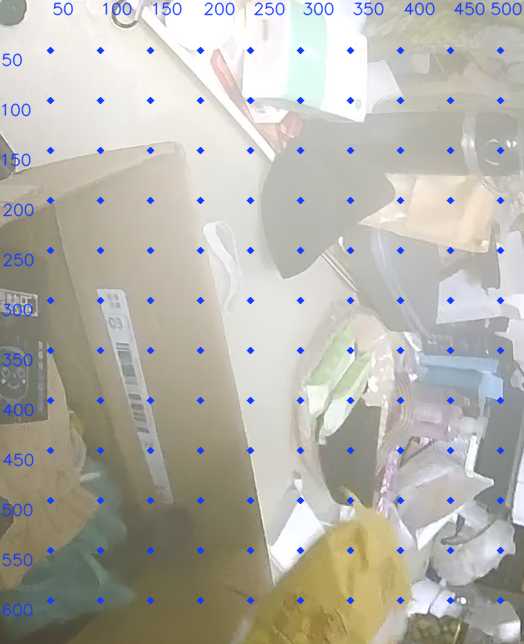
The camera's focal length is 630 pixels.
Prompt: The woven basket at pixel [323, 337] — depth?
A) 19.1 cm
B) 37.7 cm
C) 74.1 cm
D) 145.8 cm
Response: C

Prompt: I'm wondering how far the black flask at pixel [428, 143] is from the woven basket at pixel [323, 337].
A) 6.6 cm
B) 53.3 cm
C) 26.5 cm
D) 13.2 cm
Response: C

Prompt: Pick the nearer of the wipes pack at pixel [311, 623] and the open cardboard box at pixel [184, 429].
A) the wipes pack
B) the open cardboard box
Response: A

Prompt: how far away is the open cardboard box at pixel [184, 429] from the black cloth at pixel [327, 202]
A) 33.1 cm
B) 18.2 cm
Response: A

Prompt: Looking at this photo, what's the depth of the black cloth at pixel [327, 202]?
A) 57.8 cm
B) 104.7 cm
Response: A

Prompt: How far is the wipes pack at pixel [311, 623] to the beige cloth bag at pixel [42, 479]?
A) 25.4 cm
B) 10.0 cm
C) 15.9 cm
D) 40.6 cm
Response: C

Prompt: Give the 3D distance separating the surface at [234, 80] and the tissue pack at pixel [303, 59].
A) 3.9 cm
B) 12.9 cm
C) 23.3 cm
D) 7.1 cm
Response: D

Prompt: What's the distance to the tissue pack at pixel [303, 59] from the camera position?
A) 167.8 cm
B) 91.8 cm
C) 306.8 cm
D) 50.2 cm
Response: D

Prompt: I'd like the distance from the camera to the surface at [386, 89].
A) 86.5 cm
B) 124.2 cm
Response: A

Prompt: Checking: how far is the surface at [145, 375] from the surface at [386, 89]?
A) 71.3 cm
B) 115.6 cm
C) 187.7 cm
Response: A

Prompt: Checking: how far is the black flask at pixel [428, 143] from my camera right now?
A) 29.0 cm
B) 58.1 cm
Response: B

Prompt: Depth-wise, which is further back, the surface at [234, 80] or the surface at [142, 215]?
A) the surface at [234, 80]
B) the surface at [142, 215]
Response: A

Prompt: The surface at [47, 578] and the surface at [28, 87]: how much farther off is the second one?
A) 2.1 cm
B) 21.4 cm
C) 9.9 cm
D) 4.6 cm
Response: C

